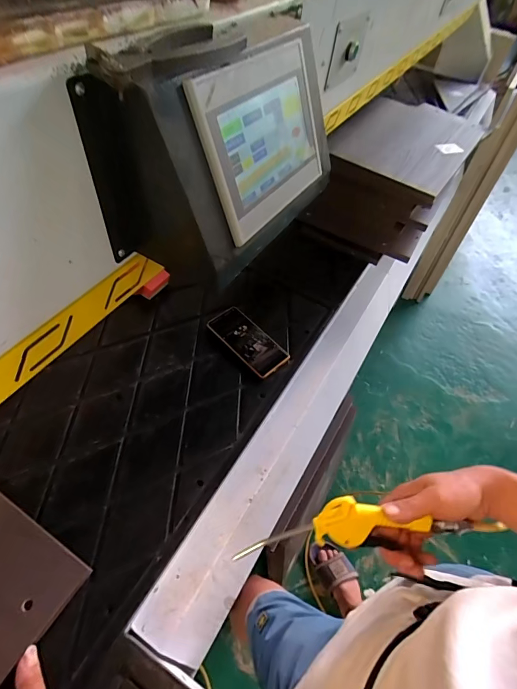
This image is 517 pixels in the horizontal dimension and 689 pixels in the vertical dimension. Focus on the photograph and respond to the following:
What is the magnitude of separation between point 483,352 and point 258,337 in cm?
165.1

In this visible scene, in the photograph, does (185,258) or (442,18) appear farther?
(442,18)

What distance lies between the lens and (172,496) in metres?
0.545

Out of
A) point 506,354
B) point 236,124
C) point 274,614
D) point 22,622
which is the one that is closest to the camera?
point 236,124

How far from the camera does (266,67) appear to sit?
1.213ft

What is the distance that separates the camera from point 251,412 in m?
0.632

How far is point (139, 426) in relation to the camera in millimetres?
602

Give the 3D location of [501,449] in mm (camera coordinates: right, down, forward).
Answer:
(1018, 441, 1542)

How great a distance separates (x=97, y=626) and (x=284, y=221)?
0.551m

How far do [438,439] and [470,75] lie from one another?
1828mm

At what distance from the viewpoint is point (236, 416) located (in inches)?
24.60

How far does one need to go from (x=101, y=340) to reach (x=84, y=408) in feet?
0.459

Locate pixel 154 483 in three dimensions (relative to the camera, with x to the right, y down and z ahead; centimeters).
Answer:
(-15.7, 21.0, 55.7)

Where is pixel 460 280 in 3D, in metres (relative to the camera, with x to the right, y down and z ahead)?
(1.202, -0.380, 2.198)

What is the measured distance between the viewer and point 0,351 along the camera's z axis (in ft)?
1.102

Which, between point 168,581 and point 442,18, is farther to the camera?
point 442,18

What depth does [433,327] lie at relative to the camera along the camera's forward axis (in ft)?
6.477

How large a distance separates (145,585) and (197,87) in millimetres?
561

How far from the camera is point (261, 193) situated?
1.313 ft

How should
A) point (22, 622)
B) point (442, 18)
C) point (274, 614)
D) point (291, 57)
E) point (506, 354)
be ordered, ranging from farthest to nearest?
point (506, 354), point (442, 18), point (274, 614), point (22, 622), point (291, 57)

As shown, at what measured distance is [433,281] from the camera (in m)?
2.097

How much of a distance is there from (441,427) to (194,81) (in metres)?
1.653

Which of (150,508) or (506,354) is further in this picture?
(506,354)
